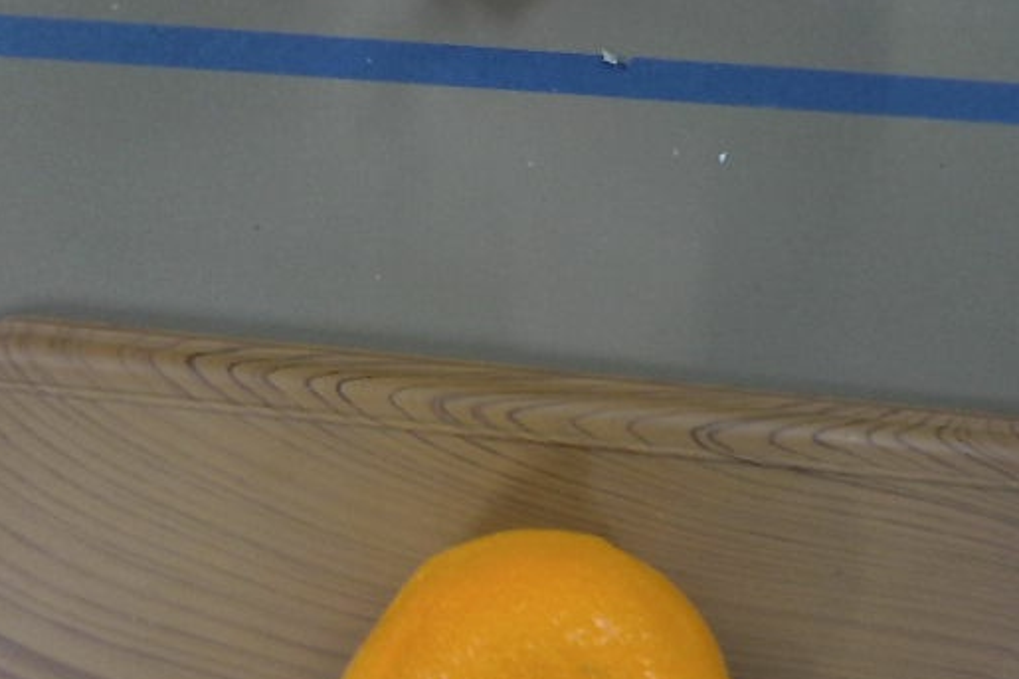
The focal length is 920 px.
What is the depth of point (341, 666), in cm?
20.6
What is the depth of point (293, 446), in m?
0.206
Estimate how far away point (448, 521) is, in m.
0.207
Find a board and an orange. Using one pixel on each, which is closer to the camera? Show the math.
Board: pixel (133, 505), depth ≈ 20.5 cm
Orange: pixel (533, 636), depth ≈ 16.7 cm
Compare the depths: 16.7 < 20.5
Closer: orange
